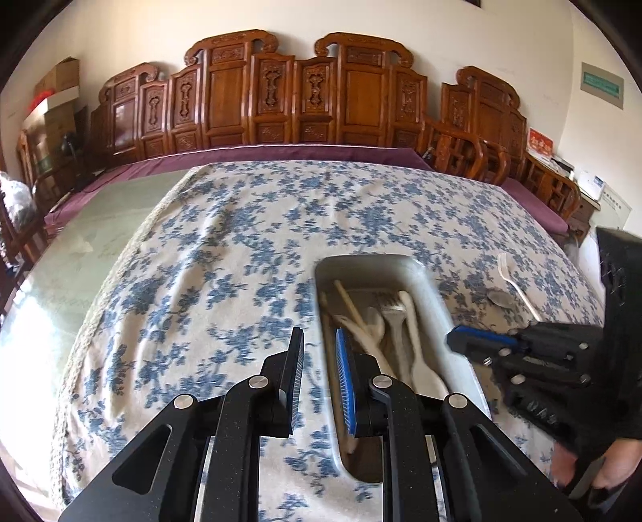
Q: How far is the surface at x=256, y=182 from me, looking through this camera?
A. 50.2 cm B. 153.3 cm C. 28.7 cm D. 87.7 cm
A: A.
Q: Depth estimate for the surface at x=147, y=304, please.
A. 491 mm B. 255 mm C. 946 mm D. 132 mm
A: B.
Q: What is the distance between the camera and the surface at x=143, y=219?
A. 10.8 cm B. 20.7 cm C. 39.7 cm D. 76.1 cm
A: C.
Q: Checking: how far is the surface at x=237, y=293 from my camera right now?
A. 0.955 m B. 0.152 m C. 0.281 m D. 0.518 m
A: C.
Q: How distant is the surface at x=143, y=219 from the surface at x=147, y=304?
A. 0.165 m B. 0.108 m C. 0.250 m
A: C.
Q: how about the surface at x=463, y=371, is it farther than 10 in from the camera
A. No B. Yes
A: A.
